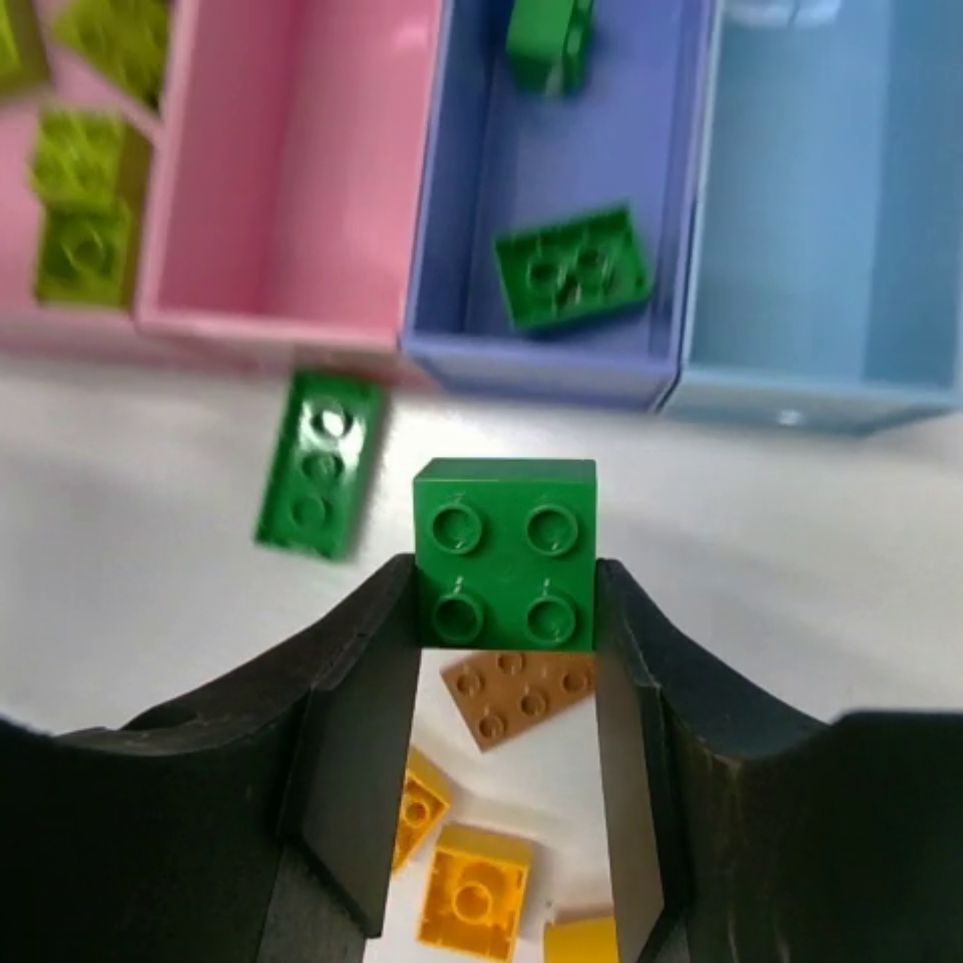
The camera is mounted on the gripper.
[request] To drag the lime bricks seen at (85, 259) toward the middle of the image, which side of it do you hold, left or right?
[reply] right
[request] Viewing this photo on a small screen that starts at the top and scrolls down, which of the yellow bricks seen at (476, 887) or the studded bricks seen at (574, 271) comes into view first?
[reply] the studded bricks
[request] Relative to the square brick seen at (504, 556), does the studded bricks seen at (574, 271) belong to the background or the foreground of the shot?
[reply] the background
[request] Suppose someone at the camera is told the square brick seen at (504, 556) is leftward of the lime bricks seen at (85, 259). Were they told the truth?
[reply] no
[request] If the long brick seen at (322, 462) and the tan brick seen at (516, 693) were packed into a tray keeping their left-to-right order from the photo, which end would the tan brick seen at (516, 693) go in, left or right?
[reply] right
